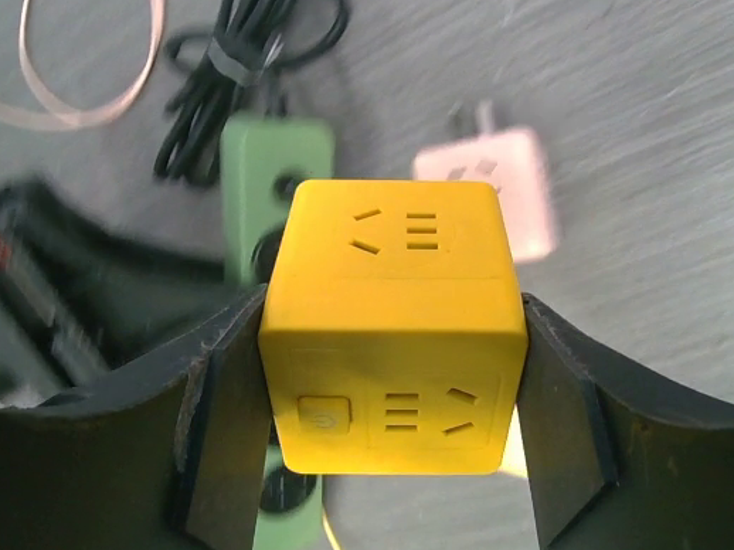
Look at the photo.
Estimate the yellow plug at [393, 338]'s real width, not how big it looks in the image. In metres, please. Answer in JSON.
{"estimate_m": 0.06}

How long is the yellow plug at [393, 338] at its longest point? In metres, please. Answer in JSON.
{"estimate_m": 0.08}

Pick the nearer of the yellow plug at [393, 338] and the pink charger at [506, 158]. Answer in JSON.
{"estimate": "yellow plug"}

